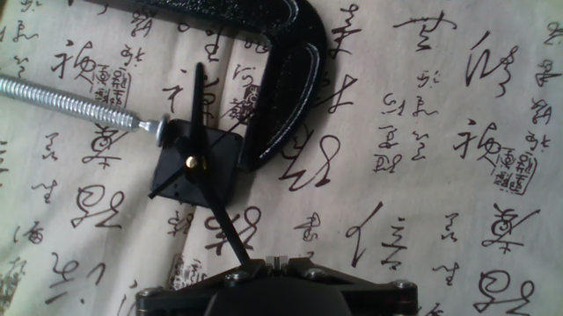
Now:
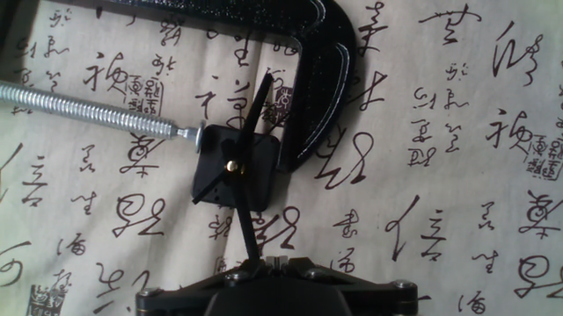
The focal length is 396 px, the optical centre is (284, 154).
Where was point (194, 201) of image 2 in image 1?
[151, 195]
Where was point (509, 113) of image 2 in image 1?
[479, 124]
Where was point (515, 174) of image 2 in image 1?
[481, 186]
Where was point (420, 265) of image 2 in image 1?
[380, 273]
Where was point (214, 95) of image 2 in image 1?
[181, 89]
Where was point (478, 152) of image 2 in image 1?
[445, 161]
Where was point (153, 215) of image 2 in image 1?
[111, 207]
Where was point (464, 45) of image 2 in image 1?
[438, 52]
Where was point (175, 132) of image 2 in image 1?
[136, 125]
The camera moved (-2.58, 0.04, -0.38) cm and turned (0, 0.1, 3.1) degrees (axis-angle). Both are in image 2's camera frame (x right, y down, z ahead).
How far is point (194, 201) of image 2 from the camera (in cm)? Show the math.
Same point in image 1: (151, 195)
Lens distortion: small
Without the rotation = (151, 195) rotated by (0, -0.1, -3.1) degrees = (153, 202)
Shift in x = 153 - 194 = -41 px
Pixels from centre = 153 - 284 = -131 px
Depth = (focal length * move right - pixels from centre * move ahead) / shift = (396 * (-2.58) - (-131) * (-0.38)) / (-41) = (-1021.68 - 49.78) / (-41) = -1071.46 / (-41) = 26.1 cm
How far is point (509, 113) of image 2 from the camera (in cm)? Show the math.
Same point in image 1: (479, 124)
Lens distortion: small
Without the rotation = (479, 124) rotated by (0, -0.1, -3.1) degrees = (476, 114)
Shift in x = 476 - 509 = -33 px
Pixels from centre = 476 - 284 = 192 px
Depth = (focal length * move right - pixels from centre * move ahead) / shift = (396 * (-2.58) - 192 * (-0.38)) / (-33) = (-1021.68 - (-72.96)) / (-33) = -948.72 / (-33) = 28.7 cm
